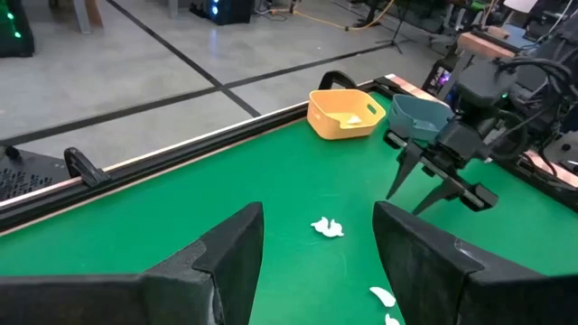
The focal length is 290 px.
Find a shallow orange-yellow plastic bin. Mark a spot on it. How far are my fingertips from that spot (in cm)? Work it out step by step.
Where the fingertips would meet: at (318, 216), depth: about 11.0 cm
Shallow orange-yellow plastic bin: at (346, 113), depth: about 68.3 cm
Ahead = object depth - fingertip depth = 68.3 - 11.0 = 57.3 cm
Right of the fingertips: about 11.7 cm
Down from the fingertips: about -14.0 cm
Straight-line distance = sqrt(ahead^2 + right^2 + down^2) = sqrt(57.3^2 + 11.7^2 + (-14.0)^2) = 60.1 cm
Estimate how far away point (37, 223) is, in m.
0.34
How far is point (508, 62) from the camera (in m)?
0.40
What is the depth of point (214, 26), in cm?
316.0
